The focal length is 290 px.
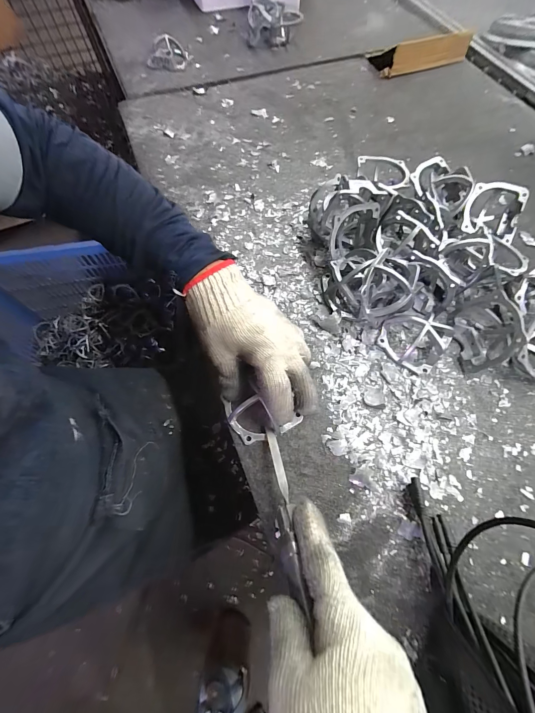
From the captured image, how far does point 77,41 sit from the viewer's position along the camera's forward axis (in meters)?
1.574

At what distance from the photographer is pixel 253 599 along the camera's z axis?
0.905 meters

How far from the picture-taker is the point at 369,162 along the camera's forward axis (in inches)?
19.73

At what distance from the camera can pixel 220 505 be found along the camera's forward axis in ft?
1.696

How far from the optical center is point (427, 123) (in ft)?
2.014

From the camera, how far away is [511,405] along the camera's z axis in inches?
14.17

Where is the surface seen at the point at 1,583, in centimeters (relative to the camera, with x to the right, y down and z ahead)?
(-19.5, 16.7, 21.5)

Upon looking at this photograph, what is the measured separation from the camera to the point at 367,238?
442 millimetres

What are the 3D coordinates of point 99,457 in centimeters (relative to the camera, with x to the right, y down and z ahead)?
(-21.9, 13.1, 38.0)

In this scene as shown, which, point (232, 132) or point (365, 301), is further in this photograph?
point (232, 132)

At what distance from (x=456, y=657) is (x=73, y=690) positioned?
1129mm

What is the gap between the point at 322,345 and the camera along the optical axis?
0.388 meters

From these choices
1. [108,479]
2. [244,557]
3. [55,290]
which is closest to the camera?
[108,479]

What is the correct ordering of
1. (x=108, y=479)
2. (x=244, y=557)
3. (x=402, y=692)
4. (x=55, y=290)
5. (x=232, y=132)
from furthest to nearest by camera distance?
(x=55, y=290), (x=244, y=557), (x=232, y=132), (x=108, y=479), (x=402, y=692)

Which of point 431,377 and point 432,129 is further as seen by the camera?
point 432,129

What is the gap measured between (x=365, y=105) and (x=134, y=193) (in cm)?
61.9

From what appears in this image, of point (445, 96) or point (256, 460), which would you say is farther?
point (445, 96)

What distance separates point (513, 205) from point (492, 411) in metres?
0.330

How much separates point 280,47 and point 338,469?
99.9 cm

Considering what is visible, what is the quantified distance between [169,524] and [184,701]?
837 millimetres

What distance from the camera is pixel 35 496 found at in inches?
9.60

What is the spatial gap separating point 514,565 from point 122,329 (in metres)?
1.078

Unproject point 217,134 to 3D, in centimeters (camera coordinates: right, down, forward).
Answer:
(-10.0, -44.2, 58.2)
